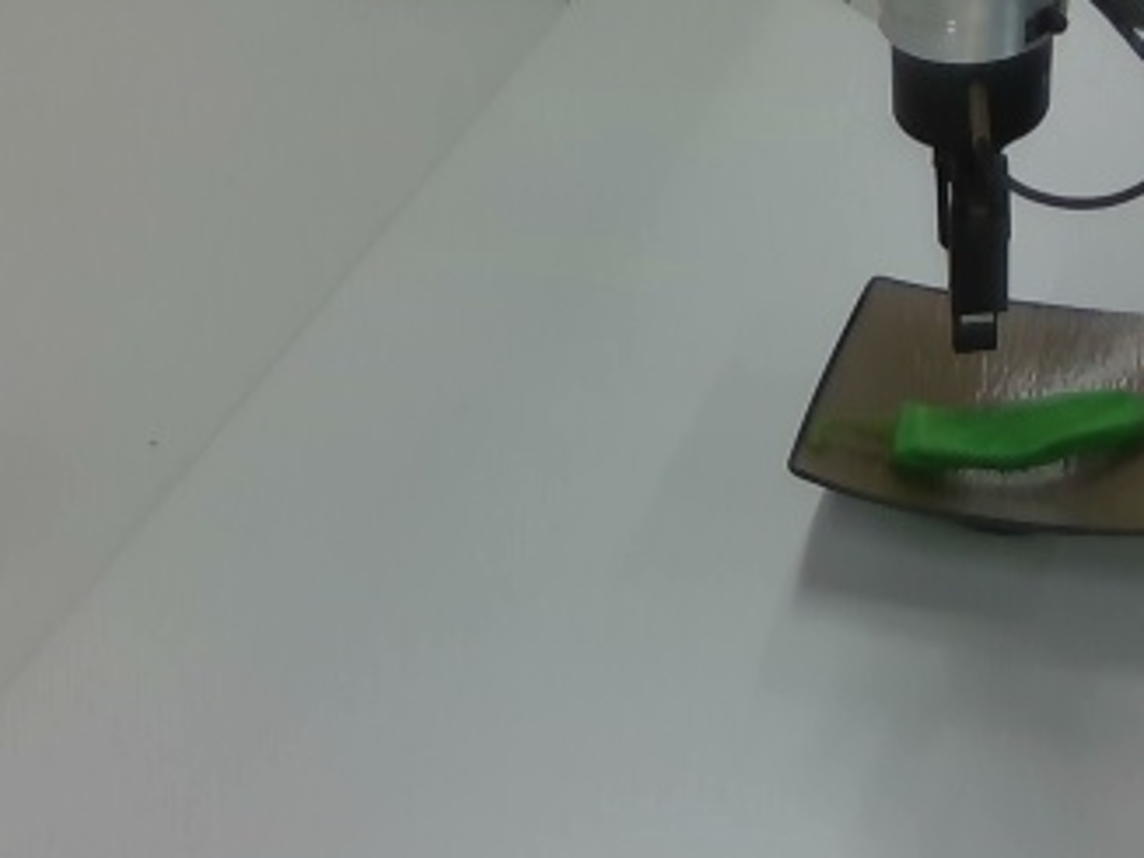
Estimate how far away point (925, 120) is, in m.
1.014
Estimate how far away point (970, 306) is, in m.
1.036
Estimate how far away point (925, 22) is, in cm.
96.6
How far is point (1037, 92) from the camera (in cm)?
100.4
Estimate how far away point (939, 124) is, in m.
1.010
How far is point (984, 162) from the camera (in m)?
1.018
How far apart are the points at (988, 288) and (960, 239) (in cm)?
3.6
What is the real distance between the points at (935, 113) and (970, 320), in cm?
11.4
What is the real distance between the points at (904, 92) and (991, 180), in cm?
6.0
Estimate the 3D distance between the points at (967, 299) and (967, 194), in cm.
5.1
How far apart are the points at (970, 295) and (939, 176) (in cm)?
6.2
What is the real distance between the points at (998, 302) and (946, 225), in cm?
4.8
